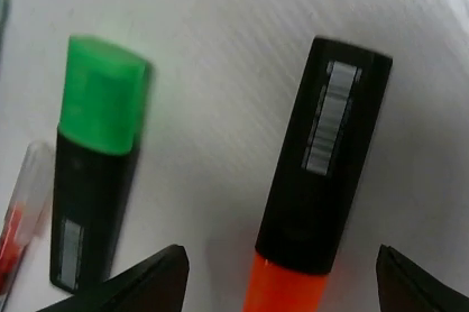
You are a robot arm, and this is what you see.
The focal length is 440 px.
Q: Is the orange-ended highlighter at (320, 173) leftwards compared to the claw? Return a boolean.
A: False
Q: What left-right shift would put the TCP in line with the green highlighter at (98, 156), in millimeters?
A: From here, 64 mm to the left.
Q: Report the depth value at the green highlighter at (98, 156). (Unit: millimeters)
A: Depth: 152 mm.
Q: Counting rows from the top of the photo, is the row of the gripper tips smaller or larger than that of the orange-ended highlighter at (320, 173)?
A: The row number is larger for the gripper tips.
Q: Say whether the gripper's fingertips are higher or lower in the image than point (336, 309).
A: The gripper's fingertips are higher in the image.
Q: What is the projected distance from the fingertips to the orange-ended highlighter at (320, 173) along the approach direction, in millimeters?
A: Approx. 12 mm.
